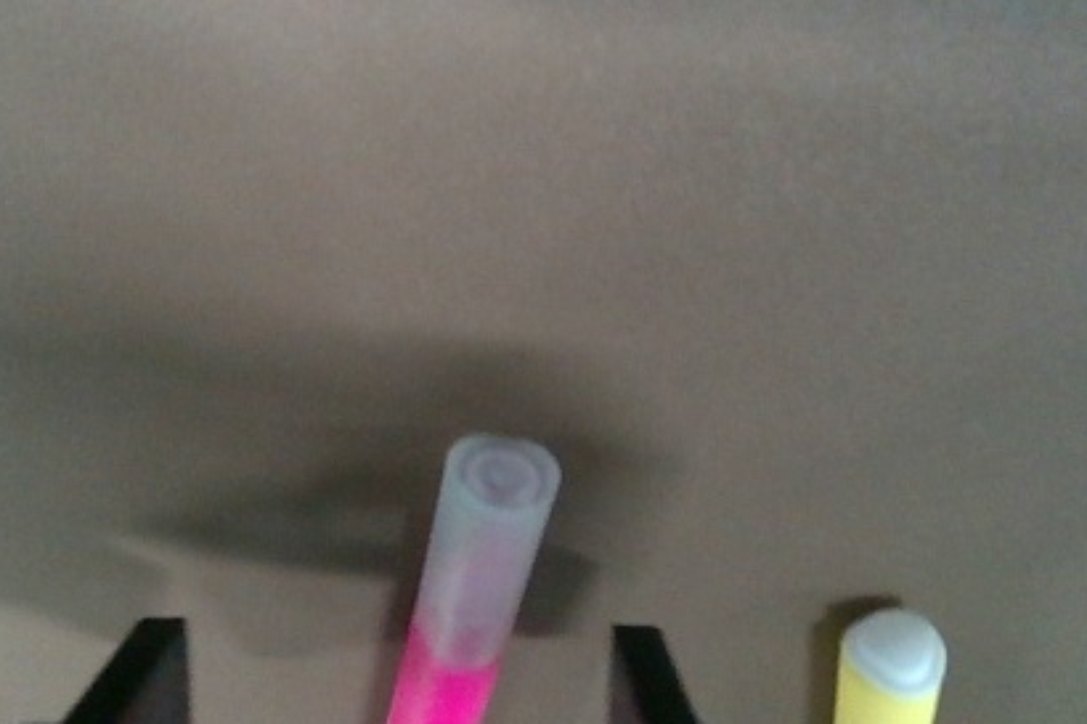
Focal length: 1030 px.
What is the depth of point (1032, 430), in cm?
13.7
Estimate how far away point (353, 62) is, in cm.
10.4
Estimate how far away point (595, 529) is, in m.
0.15
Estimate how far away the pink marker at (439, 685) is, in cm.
16.5
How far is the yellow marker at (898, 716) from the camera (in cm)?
16.3
